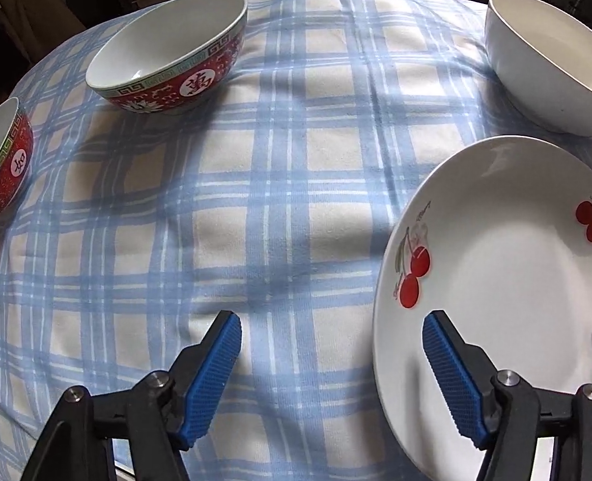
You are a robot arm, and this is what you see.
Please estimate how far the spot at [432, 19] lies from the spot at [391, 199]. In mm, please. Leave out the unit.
177
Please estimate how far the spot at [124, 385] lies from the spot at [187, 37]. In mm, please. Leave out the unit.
230
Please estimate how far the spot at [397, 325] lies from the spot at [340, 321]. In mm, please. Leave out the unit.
27
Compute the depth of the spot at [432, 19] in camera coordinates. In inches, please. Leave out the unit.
7.5
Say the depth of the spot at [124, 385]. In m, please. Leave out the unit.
0.137
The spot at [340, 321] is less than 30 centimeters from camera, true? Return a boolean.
True
